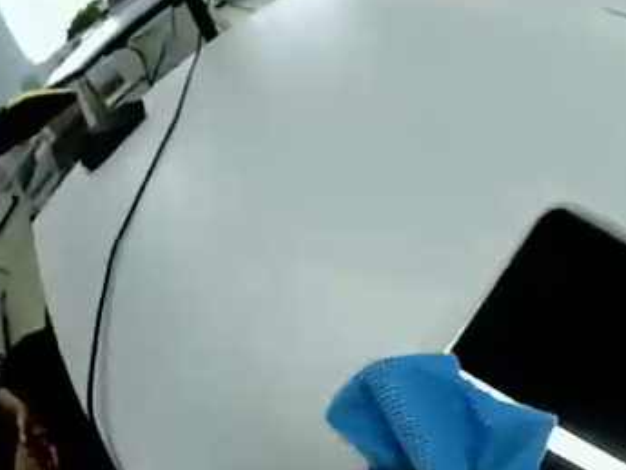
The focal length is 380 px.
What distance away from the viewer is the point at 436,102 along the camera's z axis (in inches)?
9.34

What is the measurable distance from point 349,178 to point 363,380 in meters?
0.131

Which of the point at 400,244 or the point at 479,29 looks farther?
the point at 479,29

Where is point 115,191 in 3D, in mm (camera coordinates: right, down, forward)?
(-197, -49, 339)

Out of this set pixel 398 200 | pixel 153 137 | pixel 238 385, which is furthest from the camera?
pixel 153 137

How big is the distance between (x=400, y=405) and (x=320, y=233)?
4.51 inches

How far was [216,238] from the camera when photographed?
0.757 ft

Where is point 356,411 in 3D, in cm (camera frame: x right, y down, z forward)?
(1.2, 5.6, 11.3)

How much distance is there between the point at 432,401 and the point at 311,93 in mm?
259

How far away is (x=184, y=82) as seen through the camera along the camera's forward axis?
441mm

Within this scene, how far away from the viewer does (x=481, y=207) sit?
0.571 ft

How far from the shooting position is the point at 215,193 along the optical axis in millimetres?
260

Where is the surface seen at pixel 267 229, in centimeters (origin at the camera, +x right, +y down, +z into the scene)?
(-2.6, -0.4, 21.8)

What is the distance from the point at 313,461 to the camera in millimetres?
134

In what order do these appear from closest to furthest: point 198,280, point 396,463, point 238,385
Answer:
point 396,463
point 238,385
point 198,280

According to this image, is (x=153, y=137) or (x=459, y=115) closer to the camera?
(x=459, y=115)

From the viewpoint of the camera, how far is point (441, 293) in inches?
6.12

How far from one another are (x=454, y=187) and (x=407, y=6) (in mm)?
298

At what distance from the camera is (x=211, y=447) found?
155 mm

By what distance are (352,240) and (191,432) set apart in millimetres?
124

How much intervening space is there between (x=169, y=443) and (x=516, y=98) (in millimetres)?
287

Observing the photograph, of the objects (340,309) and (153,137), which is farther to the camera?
(153,137)

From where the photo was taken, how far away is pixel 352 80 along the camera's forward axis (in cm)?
28.7
